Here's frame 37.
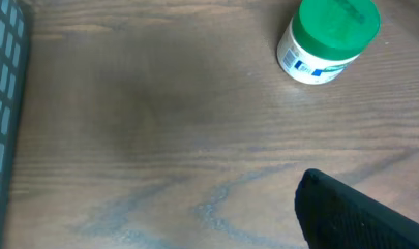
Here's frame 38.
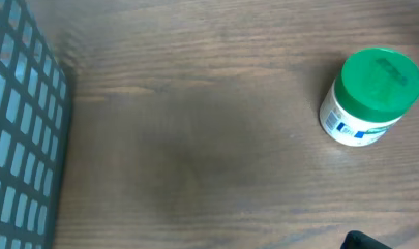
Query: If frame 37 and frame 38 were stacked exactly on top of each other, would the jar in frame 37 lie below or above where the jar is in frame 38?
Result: above
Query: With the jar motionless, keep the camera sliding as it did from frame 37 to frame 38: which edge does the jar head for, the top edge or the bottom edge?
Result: the bottom edge
